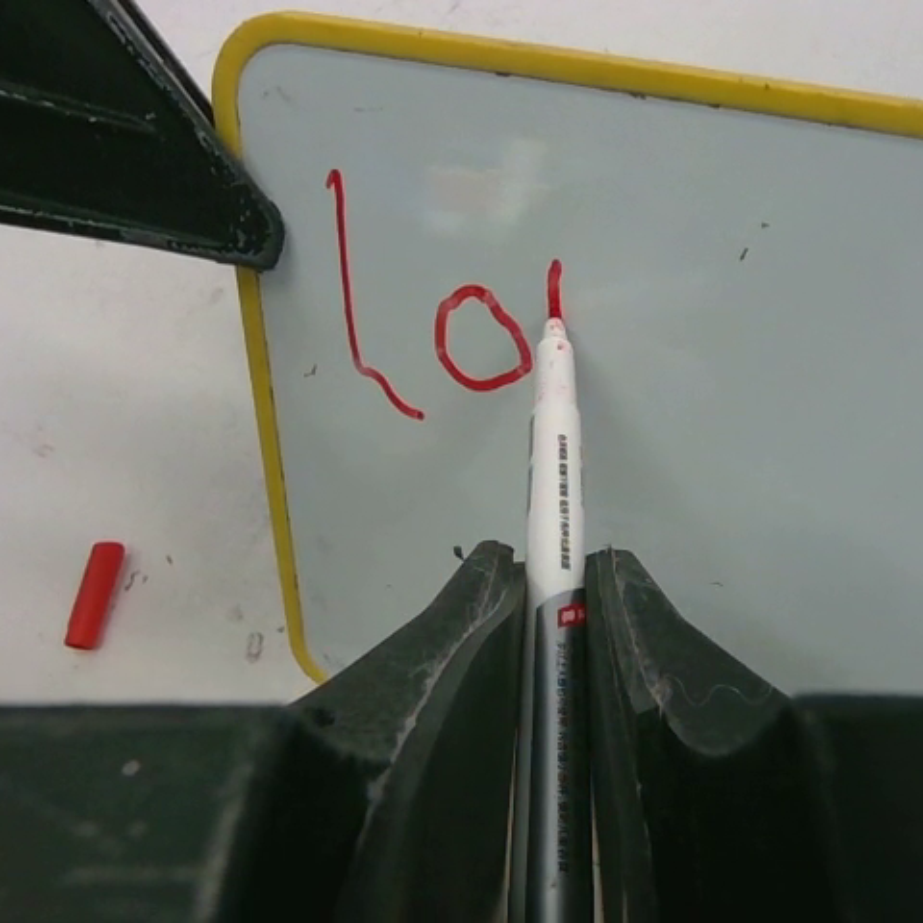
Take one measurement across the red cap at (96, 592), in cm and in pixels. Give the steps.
True span ≈ 4.3 cm
Edges: (79, 648), (114, 540)
Span in the image = √((114 - 79)² + (648 - 540)²) = 114 px
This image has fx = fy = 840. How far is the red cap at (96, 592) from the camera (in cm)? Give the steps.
Depth = focal length · true span / span in the image = 840 · 4.3 / 114 = 31.7 cm
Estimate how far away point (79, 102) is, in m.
0.163
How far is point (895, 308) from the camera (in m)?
0.165
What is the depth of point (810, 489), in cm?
19.2
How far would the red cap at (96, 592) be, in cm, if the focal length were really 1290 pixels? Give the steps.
Depth = focal length · true span / span in the image = 1290 · 4.3 / 114 = 48.7 cm
